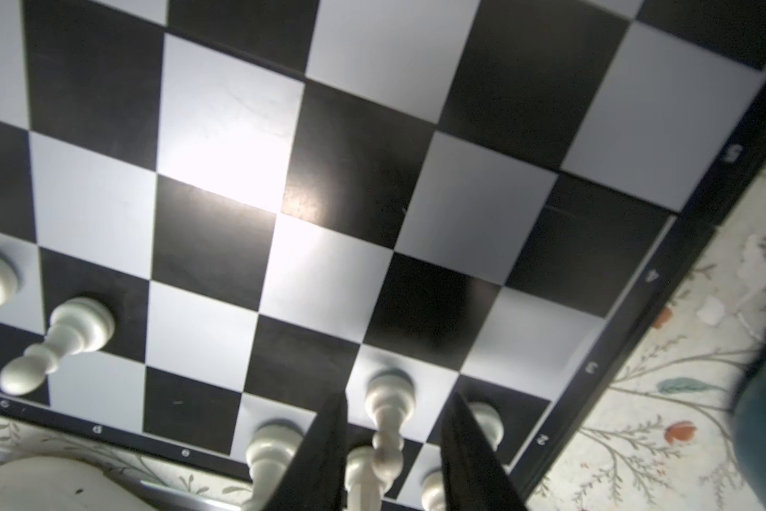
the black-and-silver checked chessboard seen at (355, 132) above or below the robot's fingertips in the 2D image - Above.
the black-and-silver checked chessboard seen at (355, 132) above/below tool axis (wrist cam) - Up 0.064 metres.
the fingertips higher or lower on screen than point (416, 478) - Higher.
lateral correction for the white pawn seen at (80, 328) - Left.
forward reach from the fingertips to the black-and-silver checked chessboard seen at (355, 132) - 0.022 metres.
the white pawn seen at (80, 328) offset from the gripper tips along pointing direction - 0.016 metres.
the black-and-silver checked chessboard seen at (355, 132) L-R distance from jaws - Left 0.008 metres.
